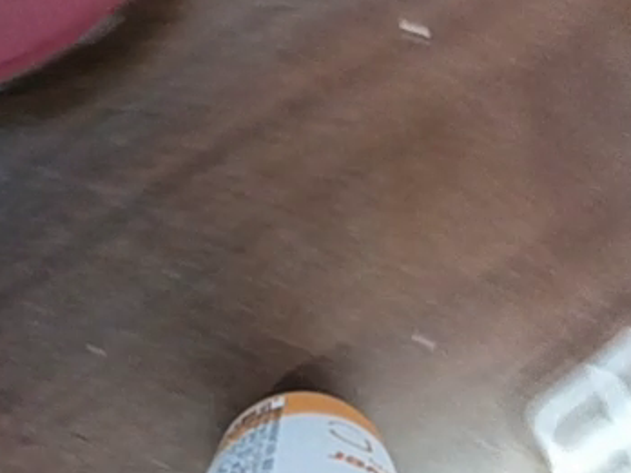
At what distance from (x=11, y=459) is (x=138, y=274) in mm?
85

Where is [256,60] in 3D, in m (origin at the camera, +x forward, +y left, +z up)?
(0.211, 0.021, 0.063)

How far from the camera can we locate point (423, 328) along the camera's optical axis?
0.208m

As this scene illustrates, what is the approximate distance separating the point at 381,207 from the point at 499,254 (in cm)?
4.6

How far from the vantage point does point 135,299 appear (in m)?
0.201

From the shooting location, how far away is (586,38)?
8.74 inches

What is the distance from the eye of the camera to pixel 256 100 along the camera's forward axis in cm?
21.0

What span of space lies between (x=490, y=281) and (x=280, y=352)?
3.08 inches

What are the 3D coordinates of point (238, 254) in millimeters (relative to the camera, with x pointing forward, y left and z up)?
(205, 26, -6)

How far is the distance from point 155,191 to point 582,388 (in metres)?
0.172

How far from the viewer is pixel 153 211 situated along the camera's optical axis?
0.204 m

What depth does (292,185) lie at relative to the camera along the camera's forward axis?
20.8cm

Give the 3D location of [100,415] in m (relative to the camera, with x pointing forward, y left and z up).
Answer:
(0.197, 0.075, -0.062)

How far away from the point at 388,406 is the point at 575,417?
0.240ft

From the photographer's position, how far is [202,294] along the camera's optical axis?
0.203 m

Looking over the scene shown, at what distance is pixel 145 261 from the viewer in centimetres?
20.3

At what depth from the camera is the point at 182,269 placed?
0.203 meters

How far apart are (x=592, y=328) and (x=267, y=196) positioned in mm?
130
